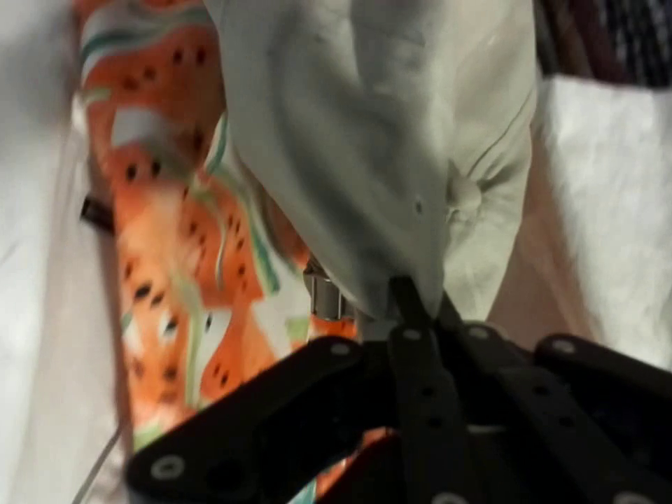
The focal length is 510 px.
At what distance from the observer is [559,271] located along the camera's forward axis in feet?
0.970

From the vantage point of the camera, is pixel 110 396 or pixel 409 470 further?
pixel 110 396

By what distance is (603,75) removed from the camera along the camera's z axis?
41.2cm

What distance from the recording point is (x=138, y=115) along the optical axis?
0.638ft

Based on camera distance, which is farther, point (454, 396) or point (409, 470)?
point (454, 396)

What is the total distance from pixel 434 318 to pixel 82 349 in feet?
0.553

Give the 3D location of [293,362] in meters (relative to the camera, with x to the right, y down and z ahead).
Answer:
(-0.010, 0.025, 0.114)

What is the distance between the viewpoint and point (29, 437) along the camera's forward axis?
0.219 metres

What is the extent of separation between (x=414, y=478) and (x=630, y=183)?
0.850ft

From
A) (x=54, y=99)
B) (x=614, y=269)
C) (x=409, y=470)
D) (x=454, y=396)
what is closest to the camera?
(x=409, y=470)

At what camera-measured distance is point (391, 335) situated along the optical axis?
5.02 inches

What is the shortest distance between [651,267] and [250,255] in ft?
0.680

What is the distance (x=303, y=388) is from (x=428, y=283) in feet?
0.202

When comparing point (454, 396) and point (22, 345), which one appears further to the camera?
point (22, 345)

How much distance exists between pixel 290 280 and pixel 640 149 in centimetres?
20.1

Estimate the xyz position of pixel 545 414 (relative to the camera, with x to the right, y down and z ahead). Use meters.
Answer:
(0.037, 0.029, 0.092)

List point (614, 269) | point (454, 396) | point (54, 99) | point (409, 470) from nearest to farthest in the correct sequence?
point (409, 470), point (454, 396), point (54, 99), point (614, 269)

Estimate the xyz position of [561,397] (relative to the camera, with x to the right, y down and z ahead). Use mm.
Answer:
(42, 27, 97)

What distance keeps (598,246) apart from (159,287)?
0.219 metres

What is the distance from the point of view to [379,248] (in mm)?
158

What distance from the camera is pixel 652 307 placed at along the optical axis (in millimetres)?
269

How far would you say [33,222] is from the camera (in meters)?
0.202

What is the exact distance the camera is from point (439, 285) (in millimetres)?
150
